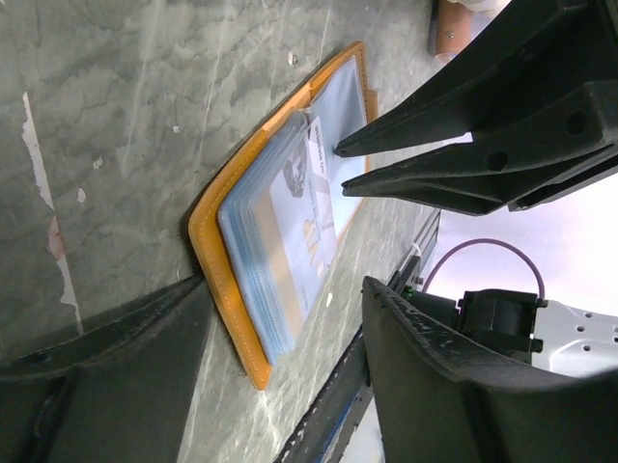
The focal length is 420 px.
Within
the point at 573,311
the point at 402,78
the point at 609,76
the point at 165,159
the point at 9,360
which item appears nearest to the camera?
the point at 9,360

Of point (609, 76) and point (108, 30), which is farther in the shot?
point (609, 76)

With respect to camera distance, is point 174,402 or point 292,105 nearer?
point 174,402

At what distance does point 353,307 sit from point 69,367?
28.9 centimetres

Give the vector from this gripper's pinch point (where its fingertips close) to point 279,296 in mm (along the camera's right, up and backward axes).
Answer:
(-3, -9, -28)

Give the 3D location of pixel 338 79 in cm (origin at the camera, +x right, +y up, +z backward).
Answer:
(1.5, 7.6, -20.8)

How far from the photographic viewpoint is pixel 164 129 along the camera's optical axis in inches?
4.72

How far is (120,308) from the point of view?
0.118 m

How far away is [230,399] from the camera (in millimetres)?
186

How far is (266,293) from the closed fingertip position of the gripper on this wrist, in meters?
0.021

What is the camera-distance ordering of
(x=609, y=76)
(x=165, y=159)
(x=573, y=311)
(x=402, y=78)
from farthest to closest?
(x=573, y=311), (x=402, y=78), (x=609, y=76), (x=165, y=159)

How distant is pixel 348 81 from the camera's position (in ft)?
0.726

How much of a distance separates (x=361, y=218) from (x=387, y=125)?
0.396ft

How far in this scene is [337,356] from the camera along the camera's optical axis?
12.91 inches

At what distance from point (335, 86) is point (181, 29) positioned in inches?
3.99

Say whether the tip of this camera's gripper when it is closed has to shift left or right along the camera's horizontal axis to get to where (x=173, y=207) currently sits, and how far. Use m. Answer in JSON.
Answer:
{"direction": "left", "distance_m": 0.033}

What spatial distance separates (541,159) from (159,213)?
13.6 centimetres

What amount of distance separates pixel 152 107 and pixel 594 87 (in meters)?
0.140

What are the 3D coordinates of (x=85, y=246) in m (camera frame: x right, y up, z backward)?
(-0.056, -0.004, -0.103)

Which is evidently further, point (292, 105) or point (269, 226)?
point (292, 105)

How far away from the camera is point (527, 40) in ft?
0.517

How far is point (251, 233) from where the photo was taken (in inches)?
5.81

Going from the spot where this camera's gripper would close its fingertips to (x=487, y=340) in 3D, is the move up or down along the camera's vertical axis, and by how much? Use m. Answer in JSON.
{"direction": "down", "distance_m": 0.088}

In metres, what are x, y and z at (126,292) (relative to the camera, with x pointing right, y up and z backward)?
(-0.053, -0.018, -0.118)

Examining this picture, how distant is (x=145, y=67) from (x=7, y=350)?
7.7 centimetres

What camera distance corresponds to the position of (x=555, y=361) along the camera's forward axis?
38.0cm

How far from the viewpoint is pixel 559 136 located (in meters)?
0.149
